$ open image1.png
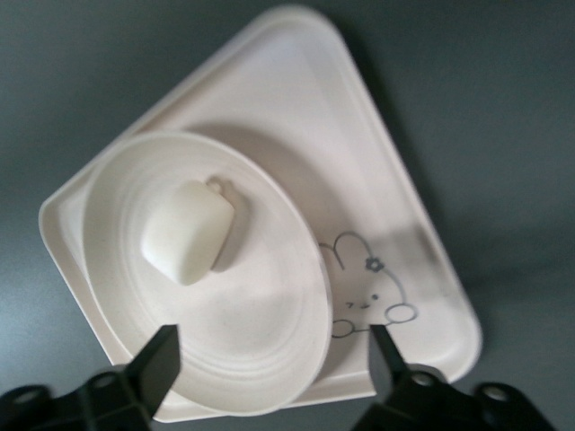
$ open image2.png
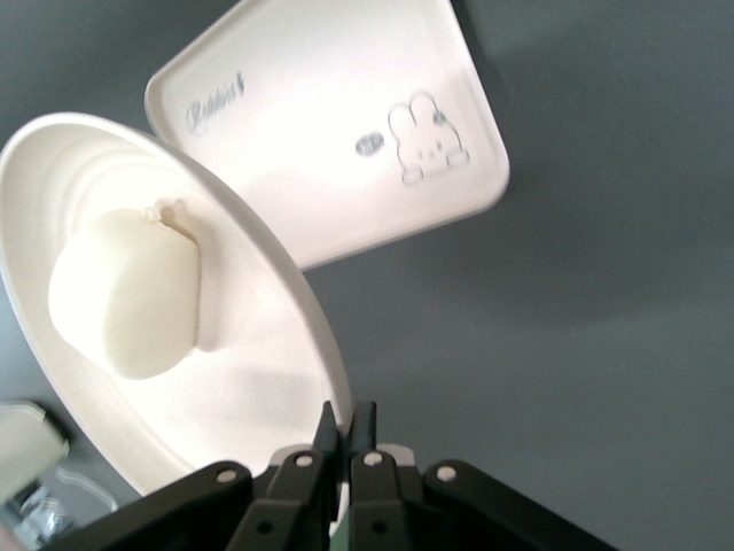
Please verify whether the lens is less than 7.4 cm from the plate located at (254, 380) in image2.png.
No.
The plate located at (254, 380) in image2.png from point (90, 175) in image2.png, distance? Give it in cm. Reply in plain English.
~10.2 cm
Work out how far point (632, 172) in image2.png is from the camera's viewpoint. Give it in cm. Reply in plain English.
30.3 cm, roughly.
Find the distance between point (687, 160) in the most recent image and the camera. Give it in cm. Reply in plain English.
Estimated at 28.8 cm.
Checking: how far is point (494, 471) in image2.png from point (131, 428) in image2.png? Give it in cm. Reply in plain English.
38.7 cm
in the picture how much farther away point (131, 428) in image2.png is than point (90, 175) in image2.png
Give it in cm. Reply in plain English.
5.6 cm behind.
